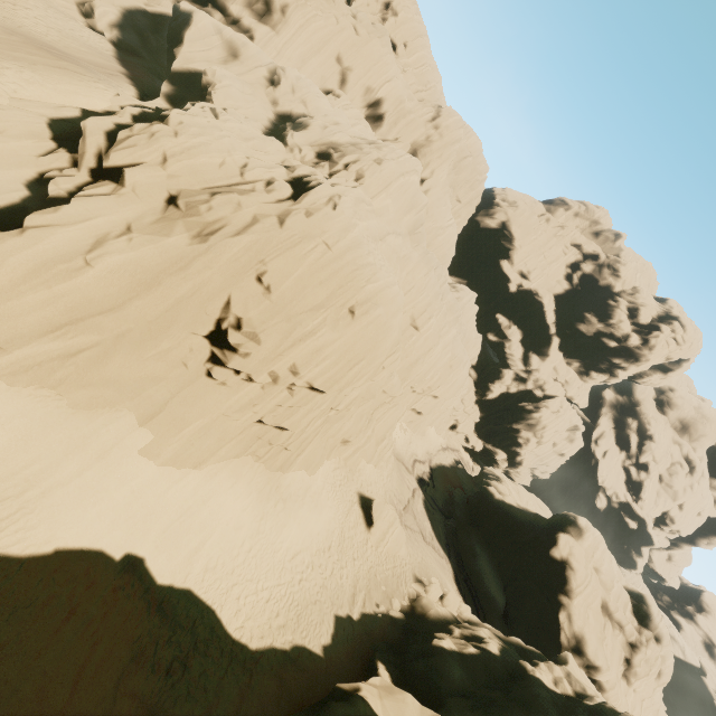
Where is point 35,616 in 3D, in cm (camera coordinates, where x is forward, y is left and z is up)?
(877, 790, -634)

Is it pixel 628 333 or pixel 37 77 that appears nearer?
pixel 37 77

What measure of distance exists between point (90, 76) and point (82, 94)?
222cm

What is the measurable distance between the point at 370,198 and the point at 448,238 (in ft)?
76.2

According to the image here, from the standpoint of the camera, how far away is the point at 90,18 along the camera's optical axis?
26938 mm

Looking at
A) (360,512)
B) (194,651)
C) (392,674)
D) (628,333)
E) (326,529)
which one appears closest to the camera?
(194,651)

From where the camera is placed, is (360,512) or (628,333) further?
(628,333)

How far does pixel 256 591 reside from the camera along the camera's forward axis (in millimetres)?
15156

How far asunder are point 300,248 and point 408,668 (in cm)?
1896

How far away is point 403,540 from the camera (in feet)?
84.5

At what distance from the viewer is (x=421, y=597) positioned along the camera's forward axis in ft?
75.6

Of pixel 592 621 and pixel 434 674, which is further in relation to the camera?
pixel 592 621

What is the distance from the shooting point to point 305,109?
981 inches

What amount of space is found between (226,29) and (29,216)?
23.8 m

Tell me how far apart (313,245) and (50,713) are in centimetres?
1501

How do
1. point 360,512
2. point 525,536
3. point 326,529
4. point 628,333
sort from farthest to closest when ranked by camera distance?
point 628,333 → point 525,536 → point 360,512 → point 326,529

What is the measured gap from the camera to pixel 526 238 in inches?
2195

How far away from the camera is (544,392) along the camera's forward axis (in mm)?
53688

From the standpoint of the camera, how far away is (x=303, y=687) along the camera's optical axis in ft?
45.2

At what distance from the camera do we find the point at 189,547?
13.4 m

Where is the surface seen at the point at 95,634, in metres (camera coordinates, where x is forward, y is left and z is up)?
(9.80, 7.18, -7.58)

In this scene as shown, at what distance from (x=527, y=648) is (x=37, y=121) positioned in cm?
3715

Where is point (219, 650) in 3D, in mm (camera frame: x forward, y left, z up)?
(12711, 4906, -10387)
